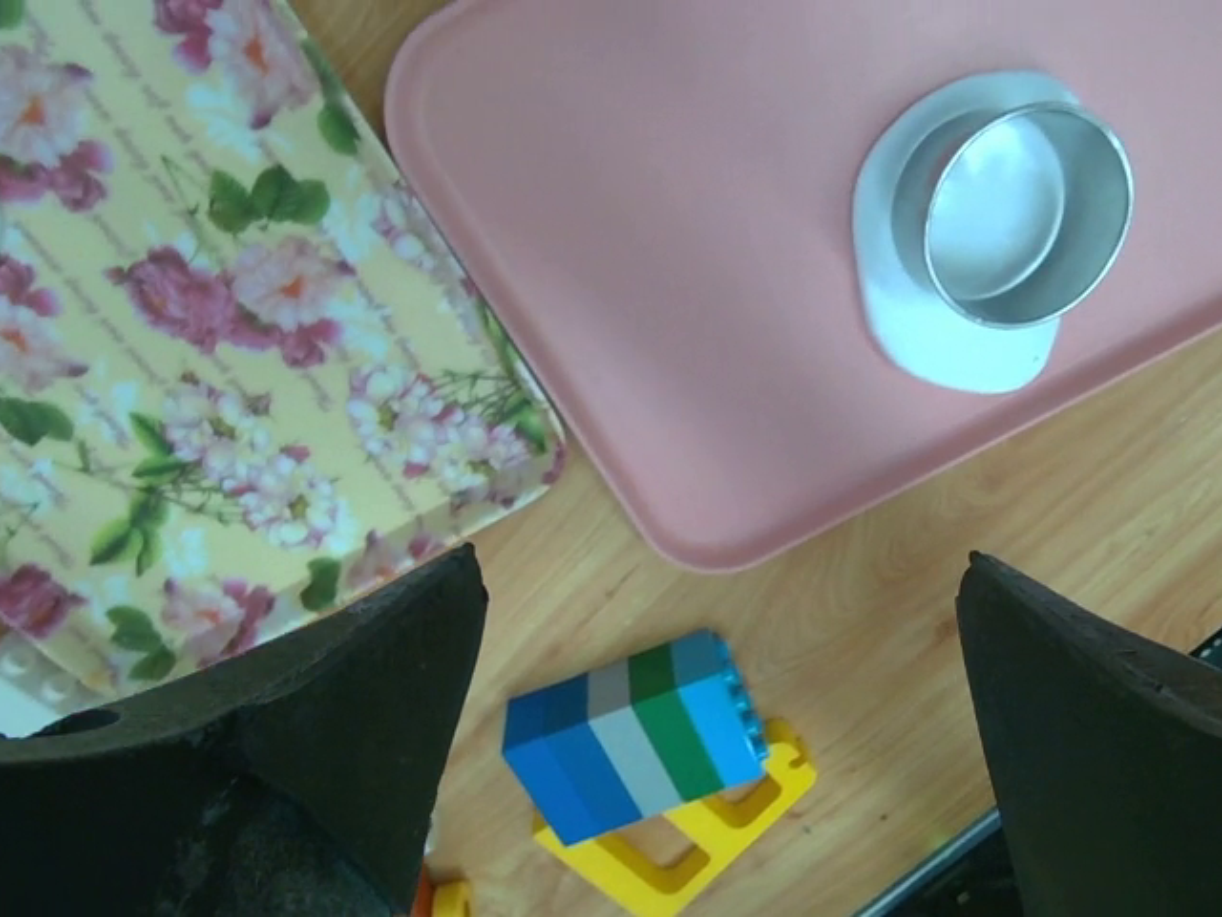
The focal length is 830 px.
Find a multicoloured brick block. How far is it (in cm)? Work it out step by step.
Pixel: (631, 740)
Opposite edges: (520, 779), (748, 697)
Apparent size = sqrt((748 - 520)^2 + (779 - 697)^2) = 242 px
Actual size ≈ 10.2 cm
Distance from the camera = focal length * actual size / apparent size = 830 * 10.2 / 242 = 35.0 cm
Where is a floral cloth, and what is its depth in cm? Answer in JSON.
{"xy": [226, 409], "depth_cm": 29.0}
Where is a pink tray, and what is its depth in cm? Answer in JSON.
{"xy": [631, 134], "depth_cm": 27.1}
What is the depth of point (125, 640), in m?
0.326
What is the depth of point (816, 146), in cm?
28.1
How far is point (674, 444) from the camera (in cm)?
32.3
